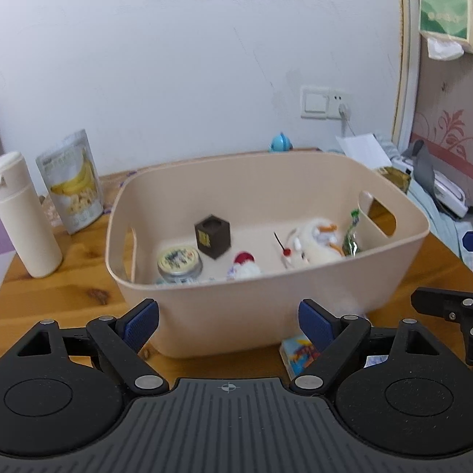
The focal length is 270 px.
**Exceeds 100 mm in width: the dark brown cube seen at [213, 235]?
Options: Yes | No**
No

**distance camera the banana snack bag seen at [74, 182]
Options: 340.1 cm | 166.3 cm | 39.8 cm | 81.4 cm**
39.8 cm

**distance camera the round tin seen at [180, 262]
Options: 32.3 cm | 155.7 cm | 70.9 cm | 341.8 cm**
32.3 cm

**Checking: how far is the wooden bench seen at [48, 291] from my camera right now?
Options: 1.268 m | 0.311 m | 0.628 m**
0.311 m

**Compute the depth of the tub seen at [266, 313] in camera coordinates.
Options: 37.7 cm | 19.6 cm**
19.6 cm

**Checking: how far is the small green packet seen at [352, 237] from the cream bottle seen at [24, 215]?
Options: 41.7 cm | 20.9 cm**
41.7 cm

